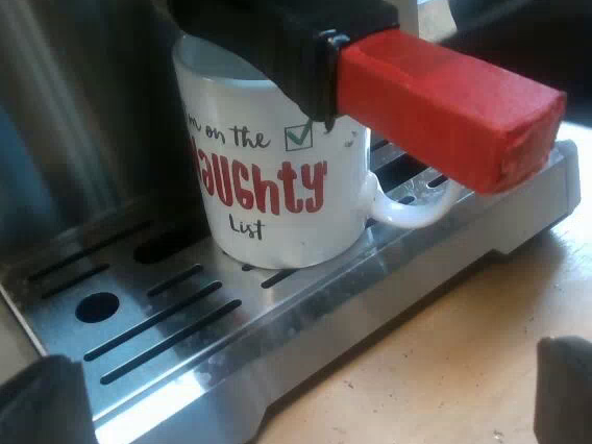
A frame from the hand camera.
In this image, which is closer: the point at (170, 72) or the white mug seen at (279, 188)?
white mug seen at (279, 188)
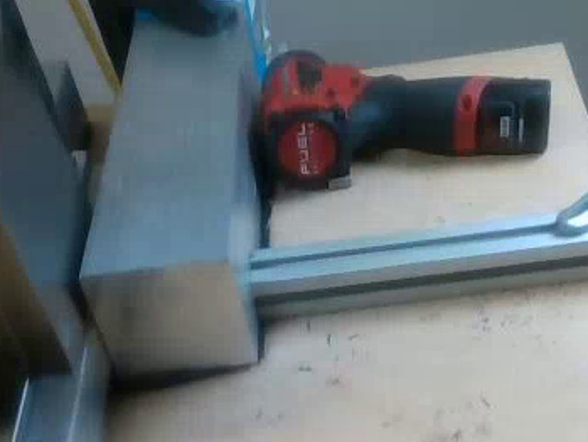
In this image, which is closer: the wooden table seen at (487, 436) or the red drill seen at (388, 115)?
wooden table
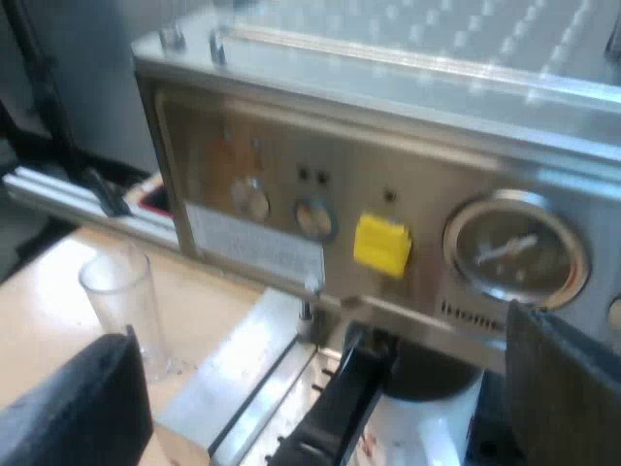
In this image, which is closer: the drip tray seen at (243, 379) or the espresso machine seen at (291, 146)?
espresso machine
